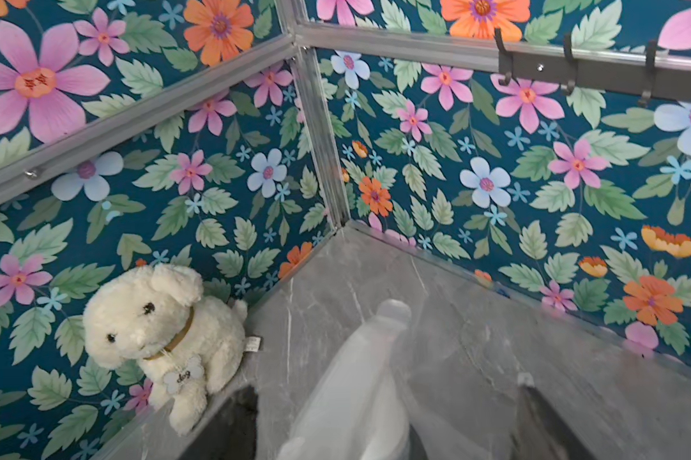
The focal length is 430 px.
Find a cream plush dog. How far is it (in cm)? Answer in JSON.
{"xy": [152, 322], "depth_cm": 56.7}
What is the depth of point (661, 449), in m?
0.523
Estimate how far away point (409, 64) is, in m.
0.657
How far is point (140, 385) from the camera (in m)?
0.697
